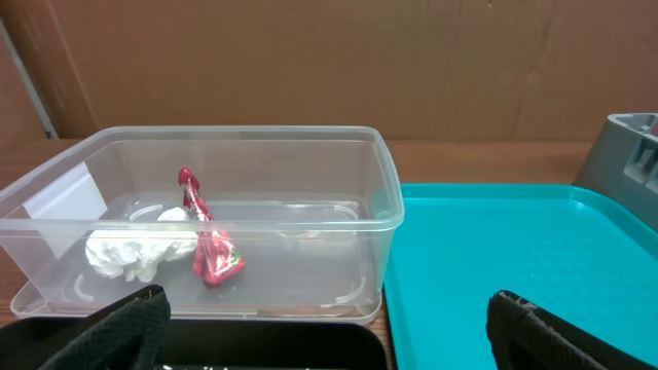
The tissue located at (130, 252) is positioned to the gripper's left.
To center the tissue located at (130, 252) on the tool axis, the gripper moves 170 millimeters left and 103 millimeters down.
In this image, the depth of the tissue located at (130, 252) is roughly 282 millimeters.
